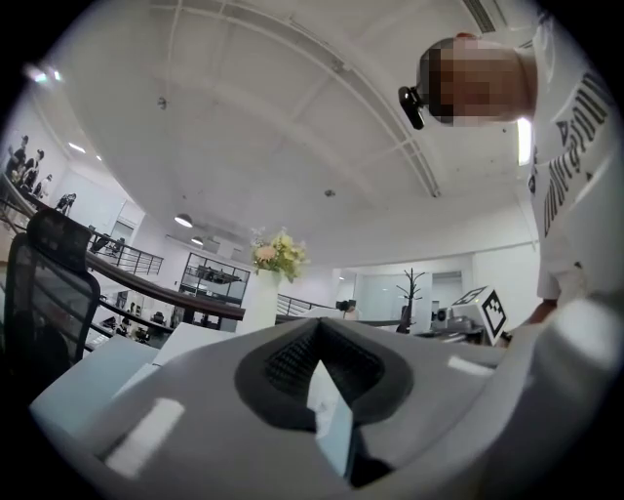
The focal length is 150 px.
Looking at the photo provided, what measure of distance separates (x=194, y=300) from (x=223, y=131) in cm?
284.9

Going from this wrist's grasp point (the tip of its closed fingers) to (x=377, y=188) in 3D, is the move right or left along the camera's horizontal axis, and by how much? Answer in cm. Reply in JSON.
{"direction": "right", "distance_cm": 129.6}

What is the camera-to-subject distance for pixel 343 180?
276.8 cm

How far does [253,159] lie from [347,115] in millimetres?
1900

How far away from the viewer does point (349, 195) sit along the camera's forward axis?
10.331 ft

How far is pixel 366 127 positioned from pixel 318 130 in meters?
0.722

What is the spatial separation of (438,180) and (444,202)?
53.8 centimetres

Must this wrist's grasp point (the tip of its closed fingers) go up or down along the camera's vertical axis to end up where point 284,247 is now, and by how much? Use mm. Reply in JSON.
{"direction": "up", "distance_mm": 54}

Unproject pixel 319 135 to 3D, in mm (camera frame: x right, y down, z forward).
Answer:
(64, -1781, 1992)

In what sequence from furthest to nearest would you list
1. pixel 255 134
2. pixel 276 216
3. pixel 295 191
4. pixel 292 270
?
1. pixel 276 216
2. pixel 295 191
3. pixel 255 134
4. pixel 292 270

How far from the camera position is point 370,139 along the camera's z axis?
1875mm

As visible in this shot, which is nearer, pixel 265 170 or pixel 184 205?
pixel 265 170

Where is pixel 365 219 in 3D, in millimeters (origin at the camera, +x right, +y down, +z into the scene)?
(1238, -711, 3510)

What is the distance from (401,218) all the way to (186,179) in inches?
209.02

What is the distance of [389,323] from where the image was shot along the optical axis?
1.769 m

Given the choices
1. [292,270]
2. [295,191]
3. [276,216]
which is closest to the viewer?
[292,270]

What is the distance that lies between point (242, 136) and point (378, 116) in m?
2.215

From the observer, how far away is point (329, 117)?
1701mm

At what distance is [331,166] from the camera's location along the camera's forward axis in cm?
250.8

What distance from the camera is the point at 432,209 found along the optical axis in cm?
243.8

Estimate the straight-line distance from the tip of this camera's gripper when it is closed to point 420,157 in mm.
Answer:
2673

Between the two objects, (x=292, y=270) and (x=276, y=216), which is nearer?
(x=292, y=270)

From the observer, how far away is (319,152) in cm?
227.9

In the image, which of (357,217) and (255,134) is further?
(357,217)

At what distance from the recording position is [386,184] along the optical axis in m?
2.638

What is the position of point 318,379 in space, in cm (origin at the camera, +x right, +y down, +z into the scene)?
(0.7, 32.1, 28.8)

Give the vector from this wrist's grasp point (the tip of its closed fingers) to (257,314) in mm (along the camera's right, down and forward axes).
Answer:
(-162, 127, 251)
